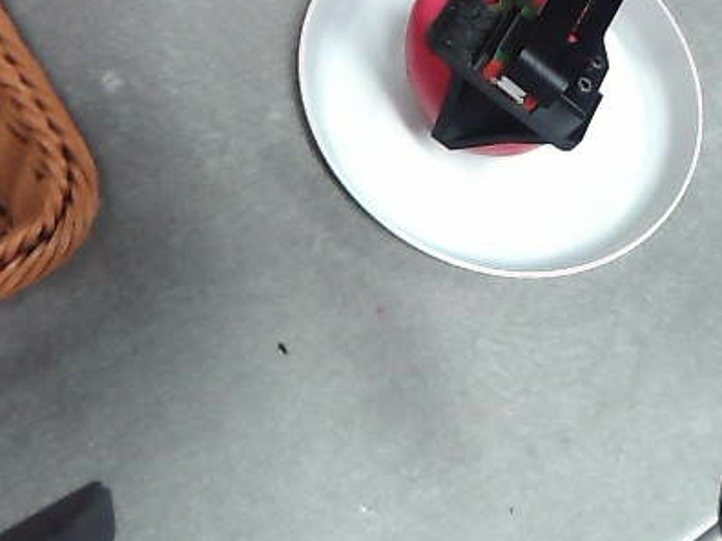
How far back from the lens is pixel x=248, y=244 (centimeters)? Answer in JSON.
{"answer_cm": 35.0}
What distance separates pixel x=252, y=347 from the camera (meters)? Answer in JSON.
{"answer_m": 0.336}
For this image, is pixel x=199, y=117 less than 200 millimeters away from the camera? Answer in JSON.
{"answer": false}
